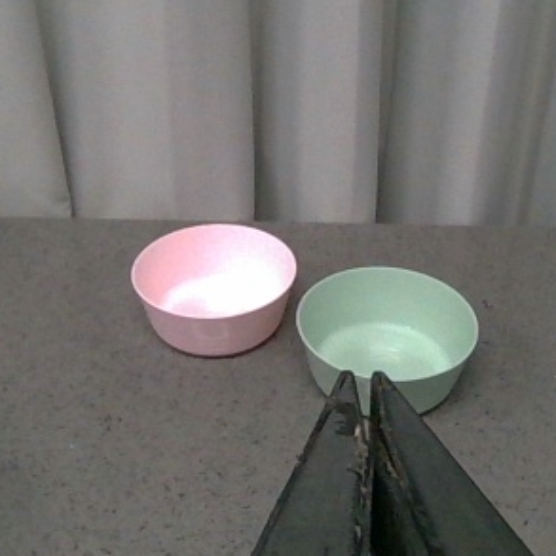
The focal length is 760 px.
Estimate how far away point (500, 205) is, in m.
0.731
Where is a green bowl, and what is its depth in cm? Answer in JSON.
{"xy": [389, 333], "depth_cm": 55.4}
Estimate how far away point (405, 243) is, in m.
0.676
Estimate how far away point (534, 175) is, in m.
0.735
